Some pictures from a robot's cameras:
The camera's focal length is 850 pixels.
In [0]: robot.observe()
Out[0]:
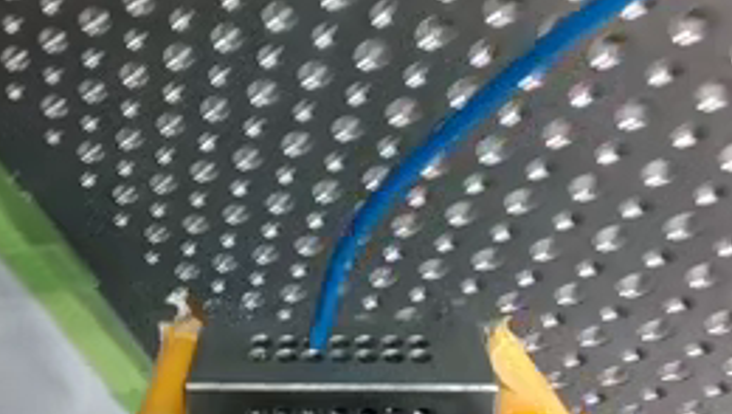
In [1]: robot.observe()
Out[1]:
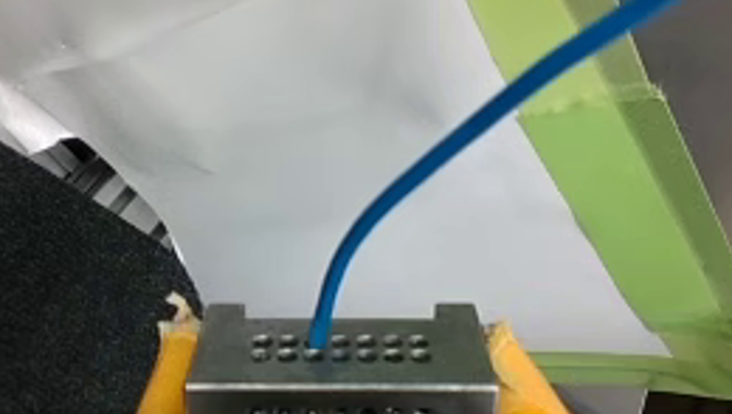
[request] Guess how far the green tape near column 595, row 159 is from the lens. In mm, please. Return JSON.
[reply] {"result_mm": 267}
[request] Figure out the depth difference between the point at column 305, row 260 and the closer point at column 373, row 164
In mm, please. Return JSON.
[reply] {"result_mm": 79}
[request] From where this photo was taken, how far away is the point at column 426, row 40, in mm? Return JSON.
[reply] {"result_mm": 261}
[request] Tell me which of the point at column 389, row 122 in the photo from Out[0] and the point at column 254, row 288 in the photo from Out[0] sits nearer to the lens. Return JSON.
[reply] {"result": "point at column 389, row 122 in the photo from Out[0]"}
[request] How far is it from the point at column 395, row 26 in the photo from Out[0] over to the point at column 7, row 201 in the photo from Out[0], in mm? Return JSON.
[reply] {"result_mm": 189}
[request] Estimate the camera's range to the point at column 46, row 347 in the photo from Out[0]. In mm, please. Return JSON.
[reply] {"result_mm": 403}
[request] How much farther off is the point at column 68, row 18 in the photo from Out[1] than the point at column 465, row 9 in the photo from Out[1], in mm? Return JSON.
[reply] {"result_mm": 111}
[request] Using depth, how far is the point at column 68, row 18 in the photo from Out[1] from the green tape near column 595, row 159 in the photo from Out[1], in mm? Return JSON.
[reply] {"result_mm": 226}
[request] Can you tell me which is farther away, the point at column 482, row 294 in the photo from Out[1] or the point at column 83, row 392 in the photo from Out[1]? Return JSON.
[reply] {"result": "point at column 83, row 392 in the photo from Out[1]"}
